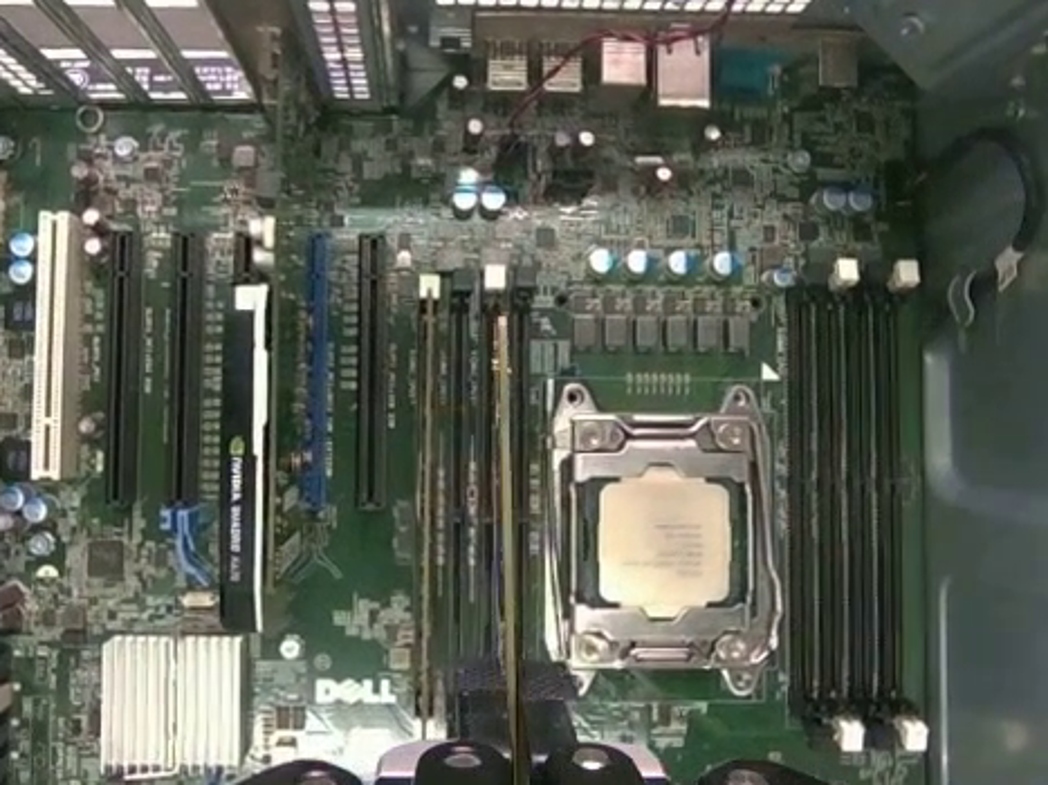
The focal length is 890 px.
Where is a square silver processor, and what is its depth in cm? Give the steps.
Pixel: (663, 582)
Edges: (663, 666), (666, 415)
Span in the image = √((666 - 663)² + (666 - 415)²) = 251 px
Actual span ≈ 8.2 cm
Distance = focal length · actual span / span in the image = 890 · 8.2 / 251 = 29.1 cm
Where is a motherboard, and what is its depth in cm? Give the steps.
Pixel: (317, 380)
Edges: (1, 495), (919, 436)
Span in the image = √((919 - 1)² + (495 - 436)²) = 920 px
Actual span ≈ 30.4 cm
Distance = focal length · actual span / span in the image = 890 · 30.4 / 920 = 29.4 cm
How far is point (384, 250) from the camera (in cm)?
29.2
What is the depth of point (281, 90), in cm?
23.0
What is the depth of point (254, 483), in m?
0.22
